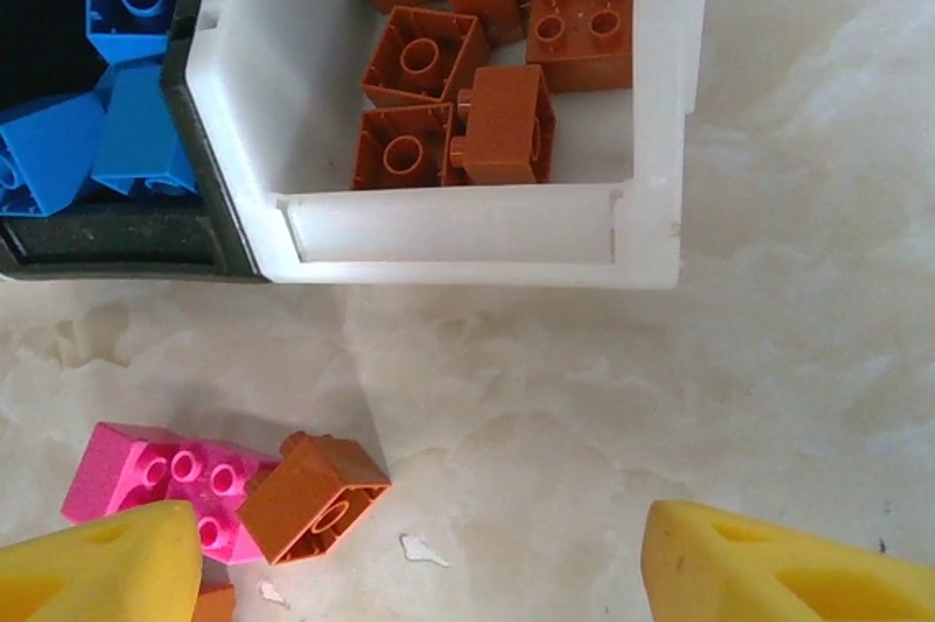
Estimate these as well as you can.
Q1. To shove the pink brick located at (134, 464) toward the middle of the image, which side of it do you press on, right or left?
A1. left

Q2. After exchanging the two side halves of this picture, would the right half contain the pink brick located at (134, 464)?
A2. yes

